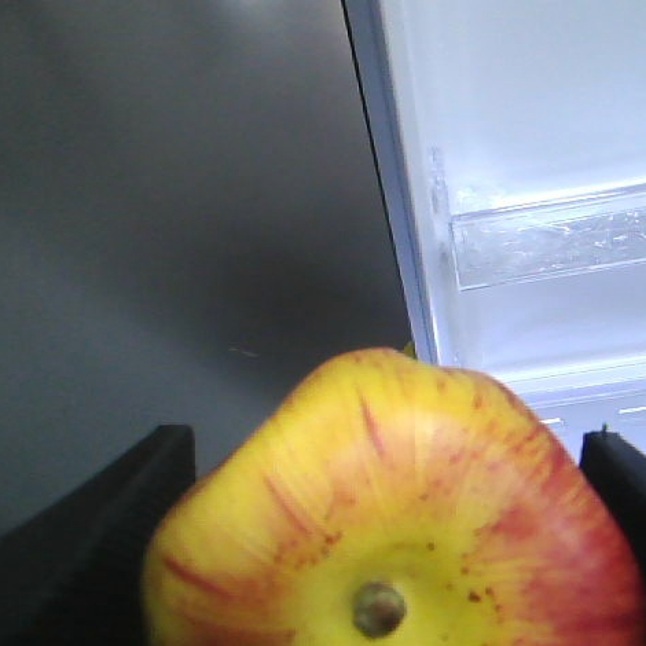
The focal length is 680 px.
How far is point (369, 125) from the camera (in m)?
0.485
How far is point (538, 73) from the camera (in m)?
0.473
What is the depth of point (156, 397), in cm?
134.7
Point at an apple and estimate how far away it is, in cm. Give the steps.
Position in the image: (400, 516)
Opposite edges: (179, 503), (602, 503)
Size in the image = 602 - 179 = 423 px
True size ~ 5.7 cm
Distance = focal length * true size / size in the image = 680 * 5.7 / 423 = 9.2 cm
